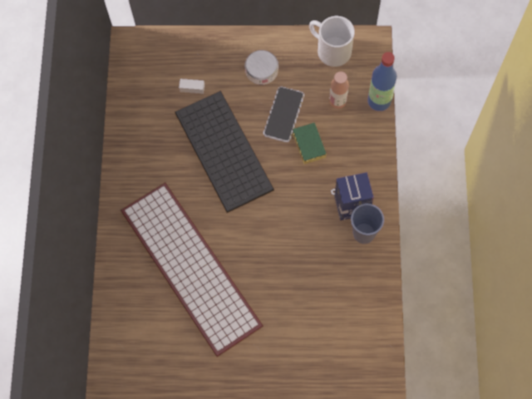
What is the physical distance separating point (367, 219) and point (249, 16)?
98.6 cm

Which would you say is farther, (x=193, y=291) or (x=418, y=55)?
(x=418, y=55)

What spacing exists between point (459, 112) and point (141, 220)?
1.47 m

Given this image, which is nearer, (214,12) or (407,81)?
(214,12)

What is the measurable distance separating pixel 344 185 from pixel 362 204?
0.06m

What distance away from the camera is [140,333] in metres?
2.35

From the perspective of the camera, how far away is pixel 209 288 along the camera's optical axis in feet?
7.78

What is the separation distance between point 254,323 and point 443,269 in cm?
112.9

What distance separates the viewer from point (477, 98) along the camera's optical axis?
137.66 inches

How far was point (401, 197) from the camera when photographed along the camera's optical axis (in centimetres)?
337.8

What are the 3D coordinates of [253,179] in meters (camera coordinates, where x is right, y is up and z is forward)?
(-0.030, 0.048, 2.462)

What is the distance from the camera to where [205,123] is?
2.52 metres

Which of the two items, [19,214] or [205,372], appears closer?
[205,372]

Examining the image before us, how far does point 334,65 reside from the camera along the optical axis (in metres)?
2.58

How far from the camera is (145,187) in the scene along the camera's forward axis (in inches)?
97.59

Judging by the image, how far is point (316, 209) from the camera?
245.2 cm

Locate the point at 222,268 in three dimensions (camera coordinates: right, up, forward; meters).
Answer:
(-0.104, -0.165, 2.391)

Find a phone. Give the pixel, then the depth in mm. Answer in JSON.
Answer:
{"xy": [283, 114], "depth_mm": 2530}

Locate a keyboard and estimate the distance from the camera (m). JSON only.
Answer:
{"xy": [191, 269], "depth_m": 2.388}
